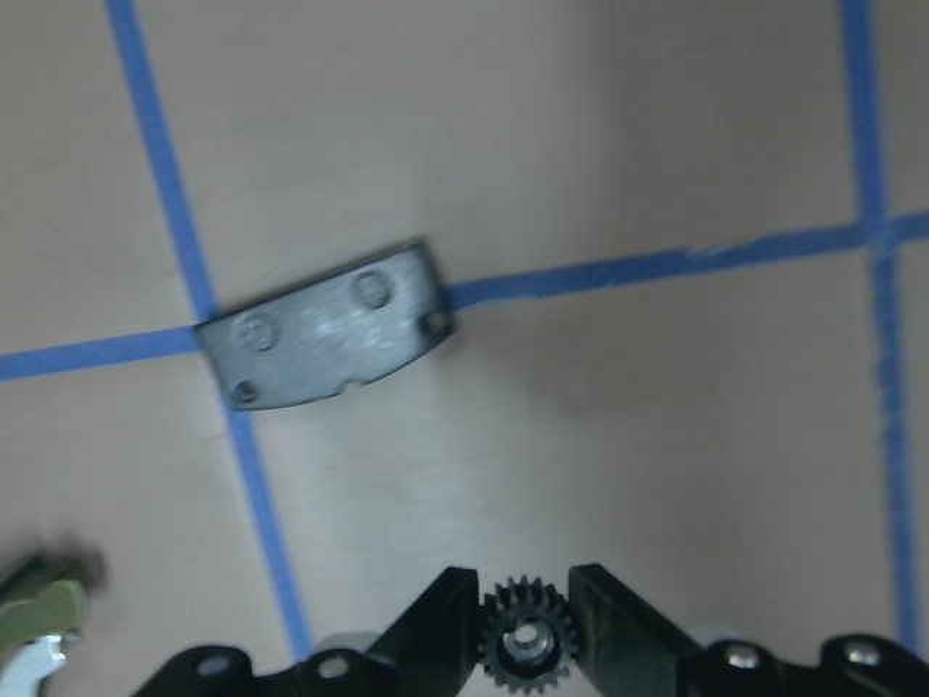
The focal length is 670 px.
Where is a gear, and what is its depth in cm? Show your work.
Position in the image: (508, 652)
Edges: (483, 630), (576, 641)
Apparent size = sqrt((576 - 483)**2 + (641 - 630)**2) = 94 px
Real size ~ 1.7 cm
Distance = focal length * real size / apparent size = 670 * 1.7 / 94 = 12.1 cm
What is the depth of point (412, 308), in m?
0.236
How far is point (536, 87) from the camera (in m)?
0.226
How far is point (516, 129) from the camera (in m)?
0.230
